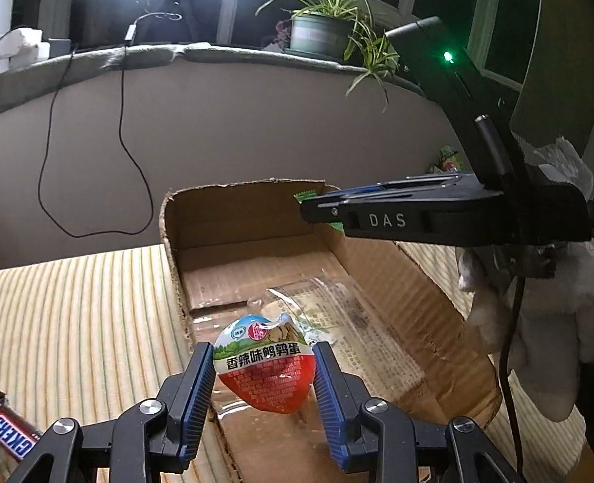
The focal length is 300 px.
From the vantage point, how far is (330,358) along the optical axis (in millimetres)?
104

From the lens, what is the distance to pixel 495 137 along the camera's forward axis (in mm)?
95

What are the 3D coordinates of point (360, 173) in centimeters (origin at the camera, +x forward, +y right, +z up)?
(74.8, 16.4, 17.7)

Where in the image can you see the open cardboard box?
(172, 241)

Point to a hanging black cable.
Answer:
(142, 175)

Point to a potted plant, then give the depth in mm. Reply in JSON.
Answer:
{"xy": [318, 32], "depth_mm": 536}

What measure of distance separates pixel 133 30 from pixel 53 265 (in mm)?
445

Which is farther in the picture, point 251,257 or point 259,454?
point 251,257

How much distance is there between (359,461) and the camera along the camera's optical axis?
2.44 inches

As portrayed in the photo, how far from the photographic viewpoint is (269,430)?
157 mm

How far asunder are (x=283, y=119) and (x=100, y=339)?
1.728 ft

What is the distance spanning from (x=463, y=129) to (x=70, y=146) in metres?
0.567

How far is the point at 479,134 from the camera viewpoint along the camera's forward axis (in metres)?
0.100

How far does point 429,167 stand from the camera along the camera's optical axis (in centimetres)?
84.1

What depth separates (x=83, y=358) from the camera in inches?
6.40

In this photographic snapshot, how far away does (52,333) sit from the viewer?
0.547 feet

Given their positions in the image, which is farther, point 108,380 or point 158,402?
point 108,380

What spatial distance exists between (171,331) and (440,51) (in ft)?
0.790

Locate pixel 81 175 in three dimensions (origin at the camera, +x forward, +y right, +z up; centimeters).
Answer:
(44.1, -39.3, 13.6)

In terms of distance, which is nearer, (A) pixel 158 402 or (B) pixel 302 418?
(A) pixel 158 402

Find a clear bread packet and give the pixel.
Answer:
(337, 309)
